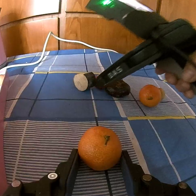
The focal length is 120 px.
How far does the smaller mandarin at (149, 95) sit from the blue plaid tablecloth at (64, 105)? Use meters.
~0.137 meters

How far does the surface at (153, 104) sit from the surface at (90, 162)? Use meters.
~0.148 meters

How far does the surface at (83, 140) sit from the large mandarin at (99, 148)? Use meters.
~0.018 meters

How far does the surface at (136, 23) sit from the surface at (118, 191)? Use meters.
~0.152 meters

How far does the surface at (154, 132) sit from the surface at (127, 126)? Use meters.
~0.040 meters

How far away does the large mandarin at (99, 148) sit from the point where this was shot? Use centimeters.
~9.3 centimeters

